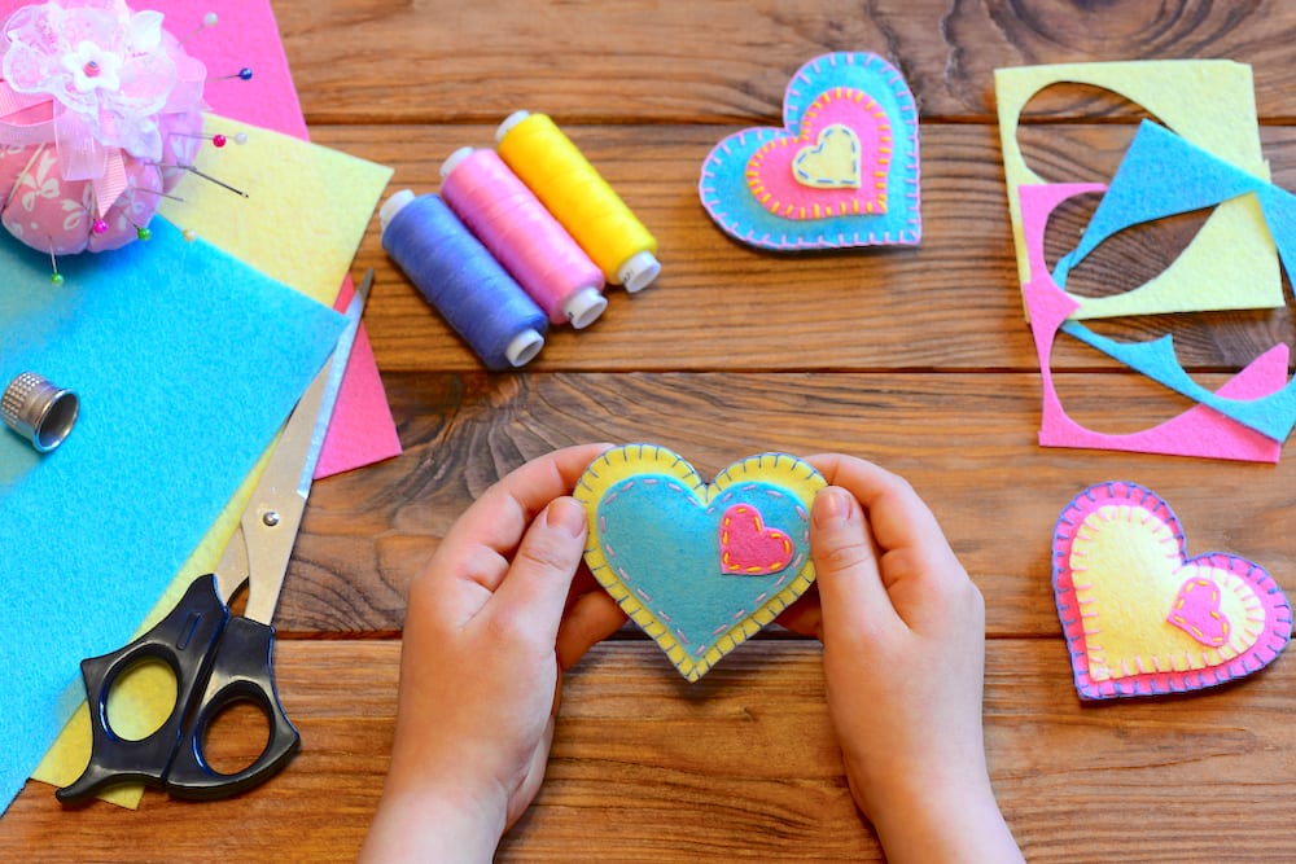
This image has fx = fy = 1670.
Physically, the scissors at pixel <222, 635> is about 16.1 centimeters in length.
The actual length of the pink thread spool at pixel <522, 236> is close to 6.8 centimeters.
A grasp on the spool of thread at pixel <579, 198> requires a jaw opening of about 1.9 centimeters.
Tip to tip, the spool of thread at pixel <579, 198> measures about 6.9 centimeters.
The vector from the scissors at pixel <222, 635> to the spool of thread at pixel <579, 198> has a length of 17.2 centimeters.
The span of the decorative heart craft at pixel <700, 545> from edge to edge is 7.0 centimeters.
